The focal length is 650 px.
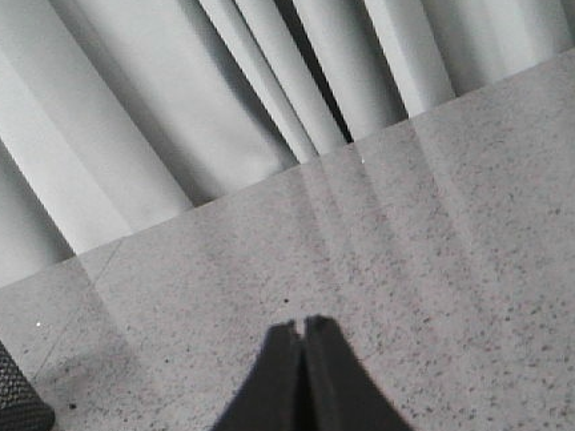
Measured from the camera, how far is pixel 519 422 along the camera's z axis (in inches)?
8.83

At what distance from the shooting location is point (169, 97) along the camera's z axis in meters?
0.627

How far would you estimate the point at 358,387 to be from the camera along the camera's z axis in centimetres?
8.8

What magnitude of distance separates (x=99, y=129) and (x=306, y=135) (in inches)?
7.50

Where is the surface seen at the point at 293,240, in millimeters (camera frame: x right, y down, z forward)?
(4, 17, 454)

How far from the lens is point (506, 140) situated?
45.0 cm

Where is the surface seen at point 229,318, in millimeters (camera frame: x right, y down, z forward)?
(-34, 61, 389)

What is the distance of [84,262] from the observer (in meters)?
0.616

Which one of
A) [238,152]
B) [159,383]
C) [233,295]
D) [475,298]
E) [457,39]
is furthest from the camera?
[238,152]

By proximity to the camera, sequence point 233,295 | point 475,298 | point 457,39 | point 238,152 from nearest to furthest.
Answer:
point 475,298 → point 233,295 → point 457,39 → point 238,152

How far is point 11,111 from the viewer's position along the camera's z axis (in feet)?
1.949

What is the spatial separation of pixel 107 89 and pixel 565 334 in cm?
47.5

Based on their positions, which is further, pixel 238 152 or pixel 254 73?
pixel 238 152

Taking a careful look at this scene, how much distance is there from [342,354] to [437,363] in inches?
7.28

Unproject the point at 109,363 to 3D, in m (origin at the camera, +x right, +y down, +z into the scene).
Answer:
(-0.108, 0.090, 0.405)

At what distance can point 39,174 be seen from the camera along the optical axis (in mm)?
622

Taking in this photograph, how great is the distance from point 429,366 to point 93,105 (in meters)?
0.430

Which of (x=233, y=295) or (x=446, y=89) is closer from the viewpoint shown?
(x=233, y=295)

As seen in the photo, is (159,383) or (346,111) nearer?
(159,383)

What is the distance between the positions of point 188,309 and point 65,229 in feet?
0.894

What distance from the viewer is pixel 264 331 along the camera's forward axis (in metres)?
0.356

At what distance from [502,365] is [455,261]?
89mm

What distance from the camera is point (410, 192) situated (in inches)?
17.39
